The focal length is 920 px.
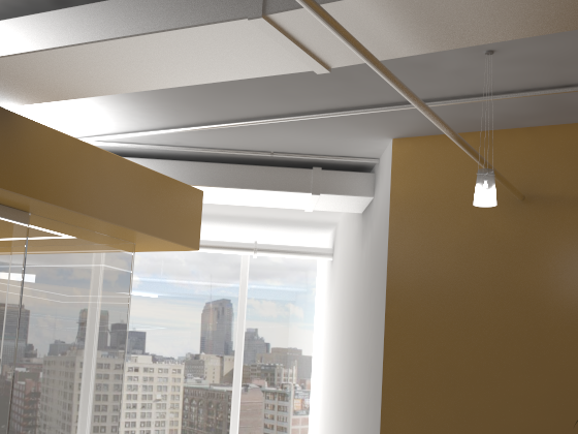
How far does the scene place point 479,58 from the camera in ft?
24.8

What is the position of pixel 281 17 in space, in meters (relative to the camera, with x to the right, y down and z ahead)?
(-0.05, -1.22, 5.69)

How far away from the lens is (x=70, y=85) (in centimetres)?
720

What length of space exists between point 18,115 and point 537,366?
532cm

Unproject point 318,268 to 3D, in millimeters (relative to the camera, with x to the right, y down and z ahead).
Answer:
(559, 987, 17730)

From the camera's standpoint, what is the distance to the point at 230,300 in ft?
57.7

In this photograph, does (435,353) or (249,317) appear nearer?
(435,353)

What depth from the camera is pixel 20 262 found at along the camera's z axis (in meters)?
8.51

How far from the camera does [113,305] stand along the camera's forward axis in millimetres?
9755

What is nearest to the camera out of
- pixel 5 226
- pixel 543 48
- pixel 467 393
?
pixel 543 48

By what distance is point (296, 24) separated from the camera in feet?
19.0

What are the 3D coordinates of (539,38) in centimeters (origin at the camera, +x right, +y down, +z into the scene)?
(187, -133, 713)

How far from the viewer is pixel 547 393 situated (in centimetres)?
873

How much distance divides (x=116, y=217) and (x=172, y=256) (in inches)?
340

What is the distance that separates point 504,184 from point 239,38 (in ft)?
11.5

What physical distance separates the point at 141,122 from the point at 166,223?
1119 mm

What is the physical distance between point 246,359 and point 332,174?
7248 millimetres

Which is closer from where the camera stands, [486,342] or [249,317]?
[486,342]

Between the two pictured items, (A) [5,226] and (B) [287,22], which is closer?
(B) [287,22]

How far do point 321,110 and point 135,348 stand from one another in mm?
9510

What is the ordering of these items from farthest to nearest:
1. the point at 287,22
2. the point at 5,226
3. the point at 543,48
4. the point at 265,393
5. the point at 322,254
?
the point at 265,393 → the point at 322,254 → the point at 5,226 → the point at 543,48 → the point at 287,22

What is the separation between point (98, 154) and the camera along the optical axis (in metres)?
8.85

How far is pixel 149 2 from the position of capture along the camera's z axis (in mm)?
6099
